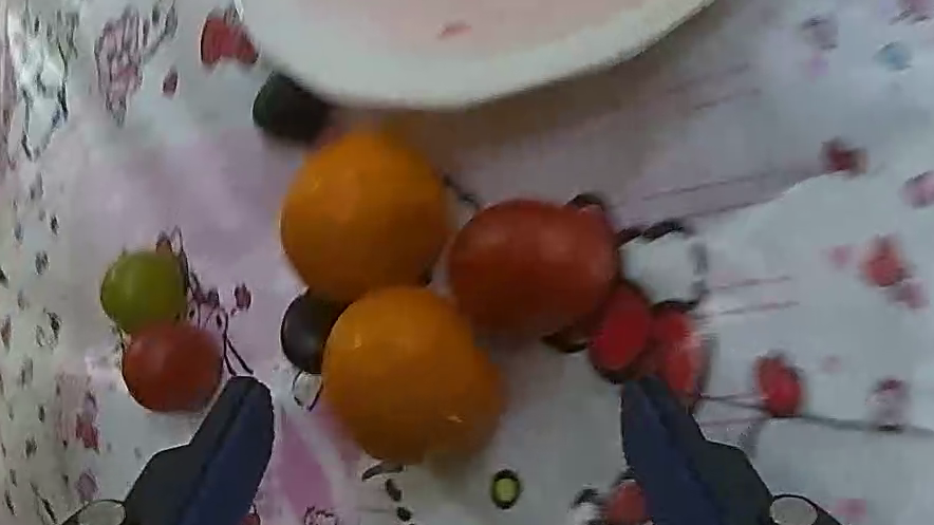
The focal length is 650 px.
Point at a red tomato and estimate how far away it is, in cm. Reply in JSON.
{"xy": [533, 266], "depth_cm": 13.7}
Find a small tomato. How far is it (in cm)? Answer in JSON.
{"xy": [172, 367], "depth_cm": 18.8}
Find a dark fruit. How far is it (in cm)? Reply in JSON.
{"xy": [284, 106], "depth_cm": 19.5}
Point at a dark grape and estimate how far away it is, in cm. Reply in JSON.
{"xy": [304, 329], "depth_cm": 17.2}
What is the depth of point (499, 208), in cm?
14.4
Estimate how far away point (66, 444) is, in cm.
21.9
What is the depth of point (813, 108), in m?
0.122
